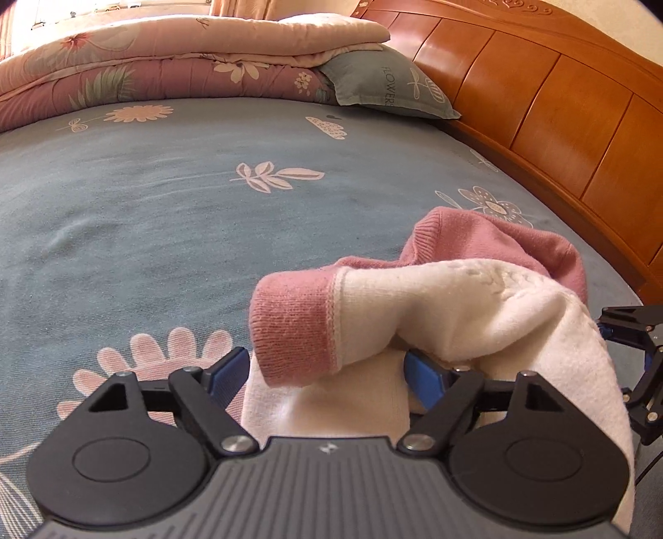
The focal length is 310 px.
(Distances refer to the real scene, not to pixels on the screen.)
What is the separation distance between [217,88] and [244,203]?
526mm

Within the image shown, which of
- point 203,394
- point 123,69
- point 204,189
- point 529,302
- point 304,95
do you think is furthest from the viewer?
point 304,95

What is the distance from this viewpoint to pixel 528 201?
1.982ft

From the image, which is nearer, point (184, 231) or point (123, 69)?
point (184, 231)

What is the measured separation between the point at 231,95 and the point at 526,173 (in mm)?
806

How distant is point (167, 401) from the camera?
8.2 cm

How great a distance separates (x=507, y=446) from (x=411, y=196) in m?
0.404

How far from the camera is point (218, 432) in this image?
6.1cm

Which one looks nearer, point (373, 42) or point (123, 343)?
point (123, 343)

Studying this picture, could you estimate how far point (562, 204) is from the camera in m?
0.614

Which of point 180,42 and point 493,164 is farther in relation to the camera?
point 493,164

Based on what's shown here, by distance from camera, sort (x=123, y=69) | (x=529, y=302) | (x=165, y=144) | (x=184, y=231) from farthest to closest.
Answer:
(x=123, y=69) → (x=165, y=144) → (x=184, y=231) → (x=529, y=302)

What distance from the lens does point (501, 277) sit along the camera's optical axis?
0.145m

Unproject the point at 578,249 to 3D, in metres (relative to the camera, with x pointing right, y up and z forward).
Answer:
(0.537, 0.064, 0.499)

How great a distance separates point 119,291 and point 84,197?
6.16 inches

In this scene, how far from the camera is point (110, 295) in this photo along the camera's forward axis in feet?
0.608

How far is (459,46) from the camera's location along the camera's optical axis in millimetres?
774

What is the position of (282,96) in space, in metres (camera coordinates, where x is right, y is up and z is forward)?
(-0.120, 0.478, 0.701)

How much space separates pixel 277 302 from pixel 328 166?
332mm

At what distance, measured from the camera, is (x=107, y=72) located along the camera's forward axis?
1.476 feet

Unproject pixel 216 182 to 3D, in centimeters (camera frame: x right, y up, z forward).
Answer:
(-12.7, 11.1, 32.4)

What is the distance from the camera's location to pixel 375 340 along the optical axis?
0.138m

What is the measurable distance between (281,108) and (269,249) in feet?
1.699
